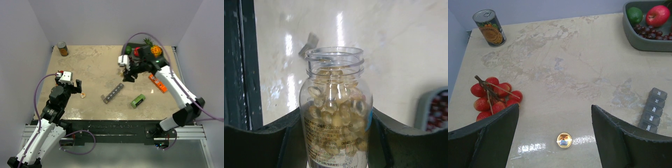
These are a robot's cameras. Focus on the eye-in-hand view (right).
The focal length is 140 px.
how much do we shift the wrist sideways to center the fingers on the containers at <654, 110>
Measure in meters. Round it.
0.25 to the right
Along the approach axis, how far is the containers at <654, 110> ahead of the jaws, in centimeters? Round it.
11
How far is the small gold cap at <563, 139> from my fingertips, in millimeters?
217
